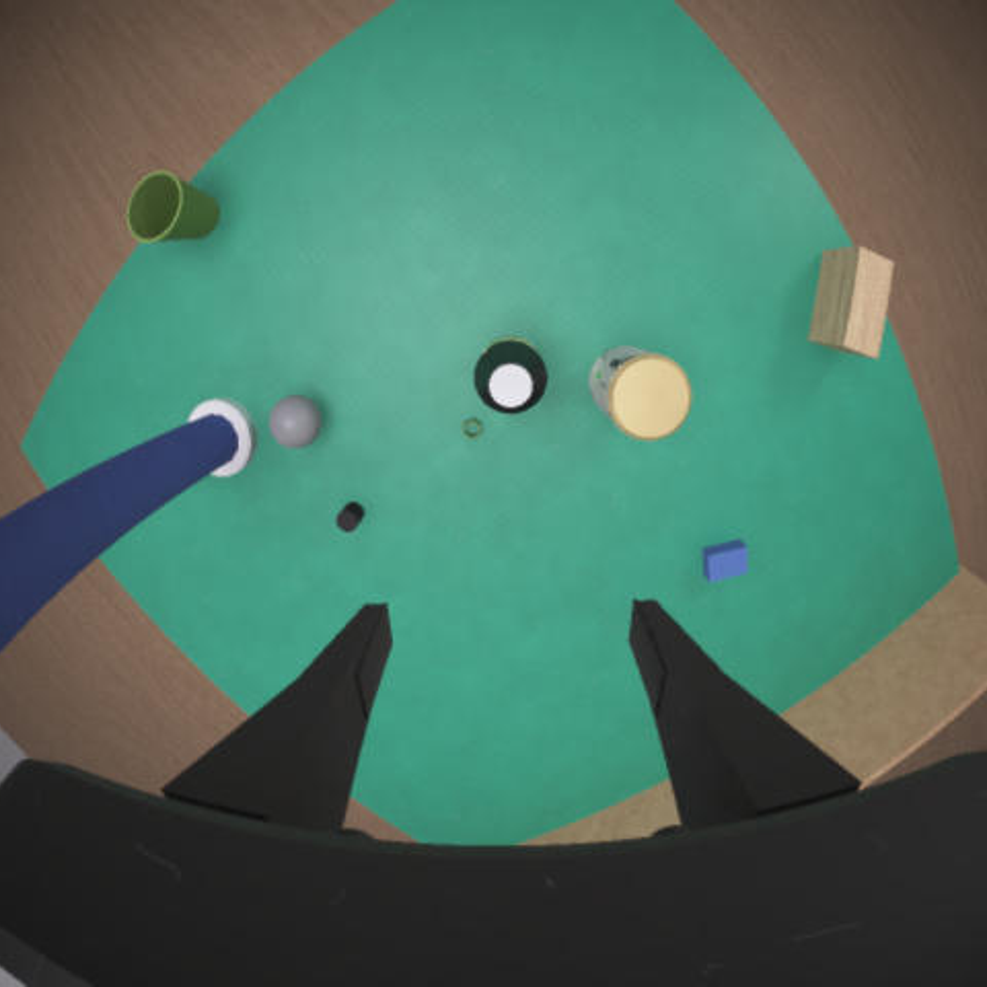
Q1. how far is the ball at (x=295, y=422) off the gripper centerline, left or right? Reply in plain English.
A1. For the fingers to line up with the ball at (x=295, y=422), the hand should shift 209 millimeters left.

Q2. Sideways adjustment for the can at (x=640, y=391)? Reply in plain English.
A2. The left-right offset of the can at (x=640, y=391) with respect to the end effector is 109 millimeters right.

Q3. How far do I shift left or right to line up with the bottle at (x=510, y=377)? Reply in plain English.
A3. The left/right displacement of the bottle at (x=510, y=377) relative to the tool tip is 2 millimeters right.

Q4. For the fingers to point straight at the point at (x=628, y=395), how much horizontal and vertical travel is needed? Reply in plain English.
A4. In the plane normal to the approach direction, the tool must move to align with the point at (x=628, y=395) by 99 millimeters right and 19 millimeters up.

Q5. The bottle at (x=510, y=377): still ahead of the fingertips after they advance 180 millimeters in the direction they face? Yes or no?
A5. yes

